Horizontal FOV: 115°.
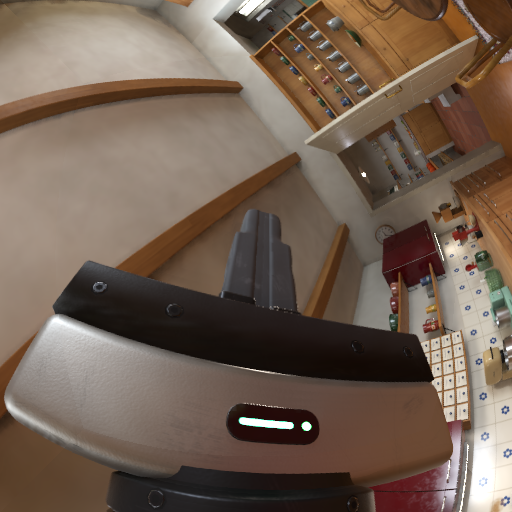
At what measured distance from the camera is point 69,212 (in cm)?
110.4

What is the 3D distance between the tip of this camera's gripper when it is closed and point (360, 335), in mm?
97

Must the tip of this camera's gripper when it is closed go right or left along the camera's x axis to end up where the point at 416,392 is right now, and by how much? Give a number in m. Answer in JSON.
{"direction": "right", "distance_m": 0.043}

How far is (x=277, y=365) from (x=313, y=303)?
2.218 m

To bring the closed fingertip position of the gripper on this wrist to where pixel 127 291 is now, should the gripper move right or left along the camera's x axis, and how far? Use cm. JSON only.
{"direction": "left", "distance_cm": 3.5}

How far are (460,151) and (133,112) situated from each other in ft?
19.971

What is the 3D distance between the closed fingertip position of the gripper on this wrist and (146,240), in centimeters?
140.7

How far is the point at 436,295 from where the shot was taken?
1859 mm

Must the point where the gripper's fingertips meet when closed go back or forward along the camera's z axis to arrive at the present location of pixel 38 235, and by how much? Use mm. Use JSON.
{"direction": "forward", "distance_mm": 792}

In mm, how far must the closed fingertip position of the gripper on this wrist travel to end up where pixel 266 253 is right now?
43

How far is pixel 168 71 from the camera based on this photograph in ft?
7.113

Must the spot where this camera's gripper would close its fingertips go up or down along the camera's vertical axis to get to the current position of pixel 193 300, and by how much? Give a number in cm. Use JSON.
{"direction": "down", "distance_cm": 2.9}

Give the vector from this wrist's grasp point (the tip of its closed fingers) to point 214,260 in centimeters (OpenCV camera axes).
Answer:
(-28.3, 4.8, 155.9)

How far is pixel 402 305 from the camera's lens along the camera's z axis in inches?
83.34

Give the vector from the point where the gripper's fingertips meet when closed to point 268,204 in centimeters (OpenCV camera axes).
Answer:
(11.9, -48.0, 228.2)

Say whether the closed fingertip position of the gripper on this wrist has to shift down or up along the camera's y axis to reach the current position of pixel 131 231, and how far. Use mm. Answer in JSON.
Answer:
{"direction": "up", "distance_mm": 123}

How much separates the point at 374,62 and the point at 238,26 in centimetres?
434.8

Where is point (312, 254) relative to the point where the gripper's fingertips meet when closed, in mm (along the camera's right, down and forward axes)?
(596, 2, 2509)

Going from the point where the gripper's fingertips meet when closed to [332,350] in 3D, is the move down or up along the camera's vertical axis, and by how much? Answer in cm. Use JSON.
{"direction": "down", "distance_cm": 4.3}

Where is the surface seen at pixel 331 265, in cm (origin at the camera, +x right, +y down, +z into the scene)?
(79.7, 10.0, 261.6)
